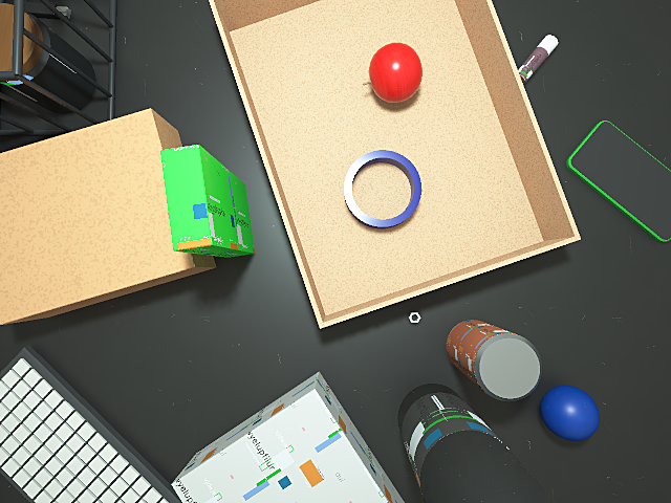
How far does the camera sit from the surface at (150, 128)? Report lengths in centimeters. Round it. 47 centimeters
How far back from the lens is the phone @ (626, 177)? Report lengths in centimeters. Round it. 53 centimeters
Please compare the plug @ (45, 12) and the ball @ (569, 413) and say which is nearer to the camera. the ball
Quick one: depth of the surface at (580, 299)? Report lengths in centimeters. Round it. 53 centimeters
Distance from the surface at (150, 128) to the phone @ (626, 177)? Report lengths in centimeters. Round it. 57 centimeters
